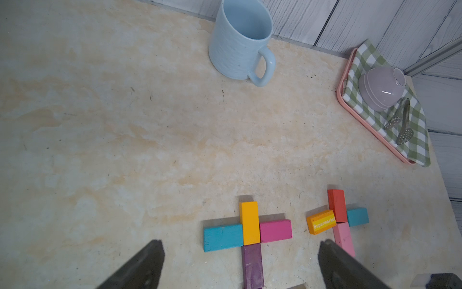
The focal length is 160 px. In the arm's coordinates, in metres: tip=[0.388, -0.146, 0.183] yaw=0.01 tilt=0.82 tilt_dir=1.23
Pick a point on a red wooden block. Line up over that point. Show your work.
Red wooden block: pixel (336, 195)
Going straight down, the gripper lands at: (197, 217)
Error right in the image ≈ 0.269 m
Error up in the image ≈ 0.034 m
Image right, in the arm's axes = (cos(yaw), sin(yaw)) = (cos(0.01), sin(0.01)) = (1.000, 0.010)
Image up, in the arm's axes = (-sin(yaw), cos(yaw)) = (-0.010, 1.000)
Move = error right × image right + error up × image up = 0.269 × (1.000, 0.010) + 0.034 × (-0.010, 1.000) = (0.269, 0.037) m
New position = tip + move = (0.388, -0.146) + (0.269, 0.037) = (0.657, -0.109) m
Distance to move = √(0.269² + 0.037²) = 0.272 m
Lined up before moving (within 0.02 m)? 0.272 ≥ 0.02, so no
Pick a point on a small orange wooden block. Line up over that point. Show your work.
Small orange wooden block: pixel (321, 221)
Going straight down, the gripper lands at: (197, 217)
Error right in the image ≈ 0.225 m
Error up in the image ≈ -0.010 m
Image right, in the arm's axes = (cos(yaw), sin(yaw)) = (cos(0.01), sin(0.01)) = (1.000, 0.010)
Image up, in the arm's axes = (-sin(yaw), cos(yaw)) = (-0.010, 1.000)
Move = error right × image right + error up × image up = 0.225 × (1.000, 0.010) + (-0.010) × (-0.010, 1.000) = (0.225, -0.008) m
New position = tip + move = (0.388, -0.146) + (0.225, -0.008) = (0.613, -0.154) m
Distance to move = √(0.225² + (-0.008)²) = 0.225 m
Lined up before moving (within 0.02 m)? 0.225 ≥ 0.02, so no
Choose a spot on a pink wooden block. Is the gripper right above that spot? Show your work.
Pink wooden block: pixel (275, 230)
Going straight down, the gripper lands at: (197, 217)
Error right in the image ≈ 0.126 m
Error up in the image ≈ -0.020 m
Image right, in the arm's axes = (cos(yaw), sin(yaw)) = (cos(0.01), sin(0.01)) = (1.000, 0.010)
Image up, in the arm's axes = (-sin(yaw), cos(yaw)) = (-0.010, 1.000)
Move = error right × image right + error up × image up = 0.126 × (1.000, 0.010) + (-0.020) × (-0.010, 1.000) = (0.126, -0.019) m
New position = tip + move = (0.388, -0.146) + (0.126, -0.019) = (0.514, -0.165) m
Distance to move = √(0.126² + (-0.019)²) = 0.127 m
Lined up (within 0.02 m)? 0.127 ≥ 0.02, so no
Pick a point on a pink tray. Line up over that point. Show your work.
Pink tray: pixel (344, 103)
Going straight down, the gripper lands at: (197, 217)
Error right in the image ≈ 0.342 m
Error up in the image ≈ 0.243 m
Image right, in the arm's axes = (cos(yaw), sin(yaw)) = (cos(0.01), sin(0.01)) = (1.000, 0.010)
Image up, in the arm's axes = (-sin(yaw), cos(yaw)) = (-0.010, 1.000)
Move = error right × image right + error up × image up = 0.342 × (1.000, 0.010) + 0.243 × (-0.010, 1.000) = (0.340, 0.246) m
New position = tip + move = (0.388, -0.146) + (0.340, 0.246) = (0.728, 0.100) m
Distance to move = √(0.340² + 0.246²) = 0.420 m
Lined up before moving (within 0.02 m)? 0.420 ≥ 0.02, so no
